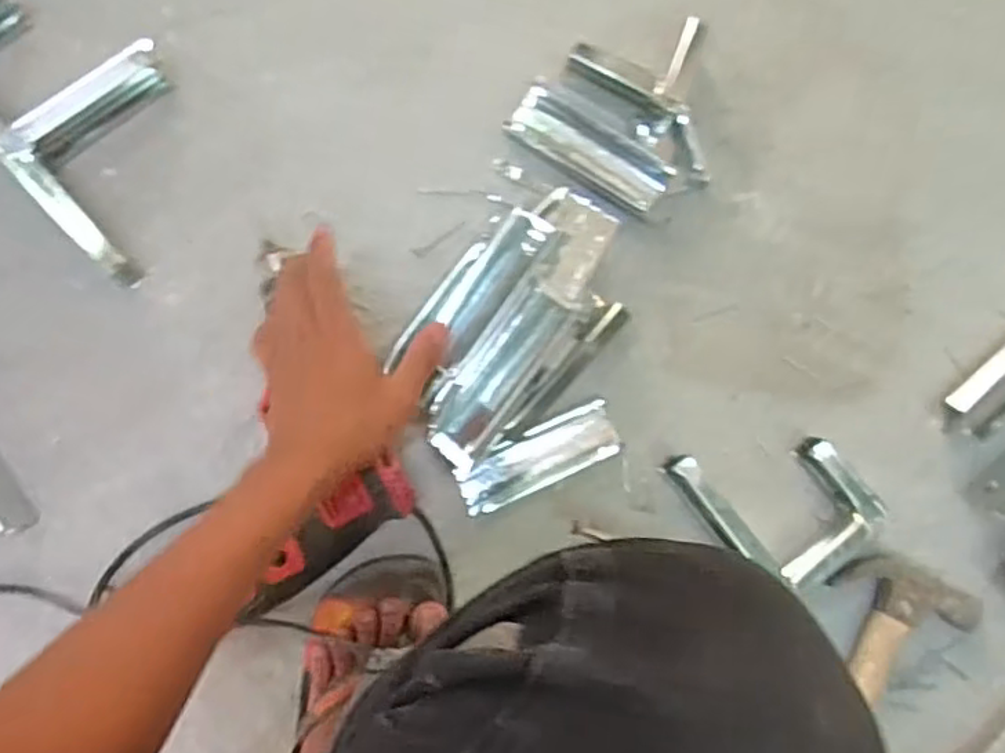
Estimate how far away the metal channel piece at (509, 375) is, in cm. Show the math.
Endpoints: (562, 294), (442, 454)
Physical size ≈ 15.5 cm
Apparent size = √((562 - 442)² + (454 - 294)²) = 200 px
Focal length ≈ 810 px
Depth = focal length · physical size / apparent size = 810 · 15.5 / 200 = 62.8 cm
